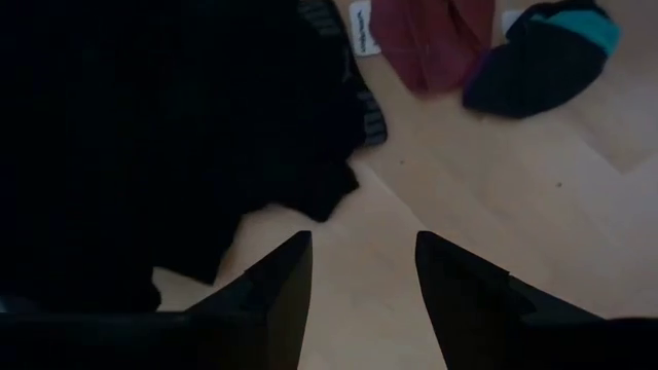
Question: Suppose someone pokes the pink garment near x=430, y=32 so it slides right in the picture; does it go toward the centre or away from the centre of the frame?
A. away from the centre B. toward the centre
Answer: A. away from the centre

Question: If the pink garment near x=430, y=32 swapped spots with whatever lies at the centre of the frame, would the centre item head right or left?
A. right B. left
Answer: A. right

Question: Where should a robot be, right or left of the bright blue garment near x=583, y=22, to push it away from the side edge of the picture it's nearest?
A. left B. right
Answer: B. right

